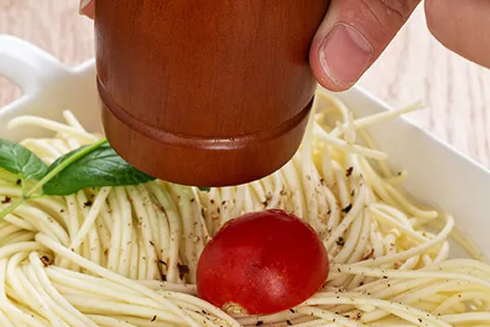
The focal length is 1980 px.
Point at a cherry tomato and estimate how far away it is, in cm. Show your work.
Pixel: (262, 264)
Endpoints: (196, 279), (325, 249)
Apparent span = sqrt((325 - 196)^2 + (279 - 249)^2) = 132 px
Physical span ≈ 3.4 cm
Distance = focal length * physical span / apparent span = 1980 * 3.4 / 132 = 51.0 cm
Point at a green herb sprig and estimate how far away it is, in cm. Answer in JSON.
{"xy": [44, 175], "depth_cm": 54.3}
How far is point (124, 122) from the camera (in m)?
0.478
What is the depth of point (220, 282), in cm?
51.2
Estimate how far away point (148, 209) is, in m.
0.544
